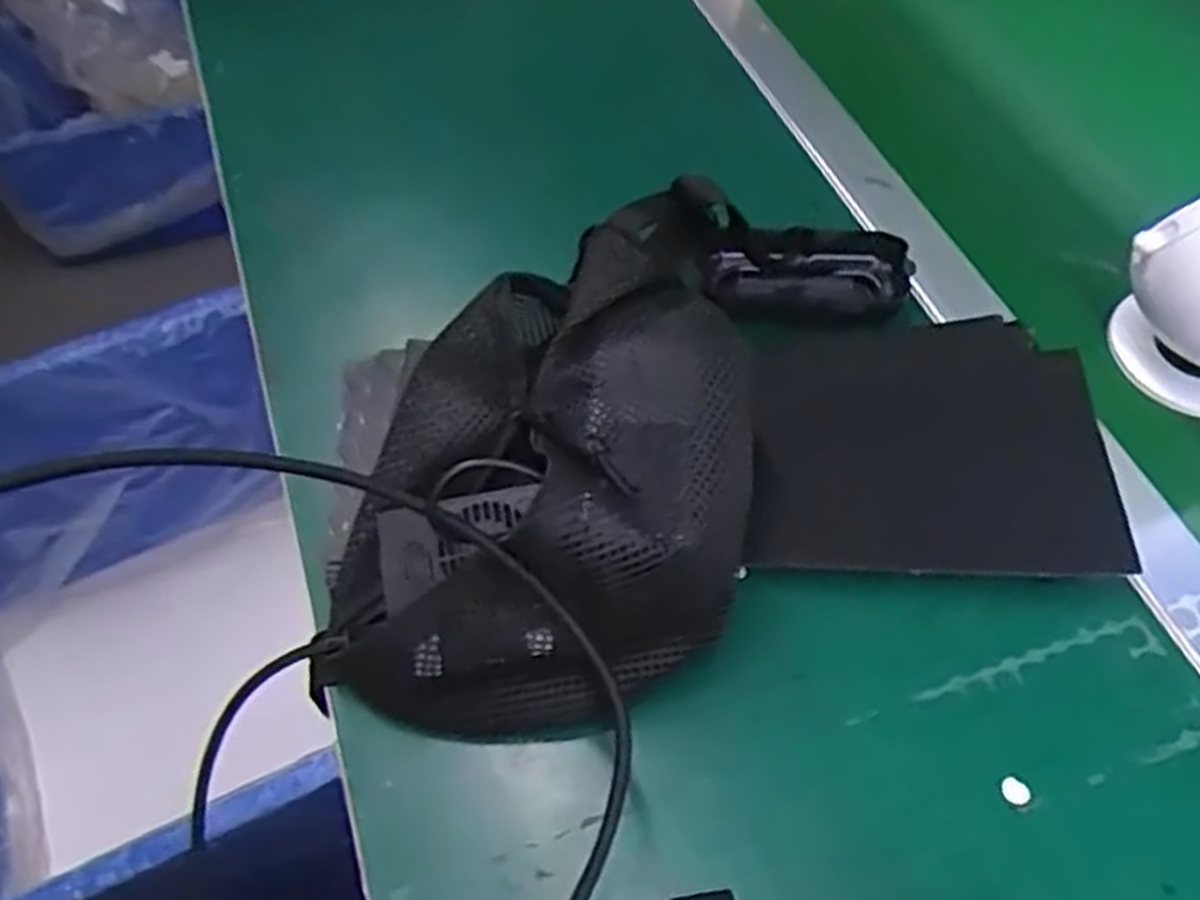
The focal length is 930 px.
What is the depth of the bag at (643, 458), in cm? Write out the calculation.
Endpoints: (724, 190), (425, 734)
Actual size ≈ 28.5 cm
Apparent size = sqrt((724 - 425)^2 + (734 - 190)^2) = 621 px
Distance = focal length * actual size / apparent size = 930 * 28.5 / 621 = 42.7 cm
